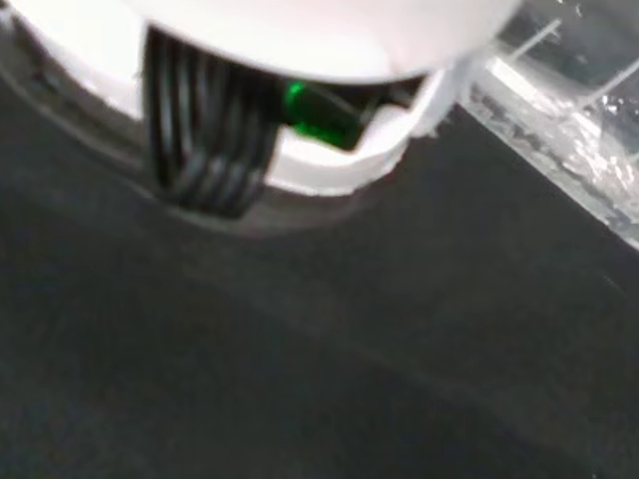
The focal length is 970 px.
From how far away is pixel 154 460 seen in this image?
23.6cm

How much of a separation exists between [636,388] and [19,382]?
0.15 meters

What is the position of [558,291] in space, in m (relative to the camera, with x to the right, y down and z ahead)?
(0.062, 0.014, 0.250)

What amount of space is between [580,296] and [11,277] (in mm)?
143

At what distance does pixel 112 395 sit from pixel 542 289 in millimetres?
111

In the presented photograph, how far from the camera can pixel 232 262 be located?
9.83 inches

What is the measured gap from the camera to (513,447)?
0.24m

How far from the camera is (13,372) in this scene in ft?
0.79

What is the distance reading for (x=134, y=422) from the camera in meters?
0.24

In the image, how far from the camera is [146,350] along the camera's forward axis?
243 mm

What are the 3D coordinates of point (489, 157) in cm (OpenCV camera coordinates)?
(4.5, -2.2, 26.0)

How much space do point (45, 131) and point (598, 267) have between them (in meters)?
0.15

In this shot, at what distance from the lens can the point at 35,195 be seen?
9.96 inches

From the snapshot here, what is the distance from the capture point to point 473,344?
0.25 metres

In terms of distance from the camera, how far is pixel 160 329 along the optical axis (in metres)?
0.24

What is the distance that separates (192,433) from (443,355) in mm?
65

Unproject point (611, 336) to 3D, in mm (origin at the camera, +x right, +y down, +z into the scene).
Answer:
(75, 25, 248)

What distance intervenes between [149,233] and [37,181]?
3.1 cm
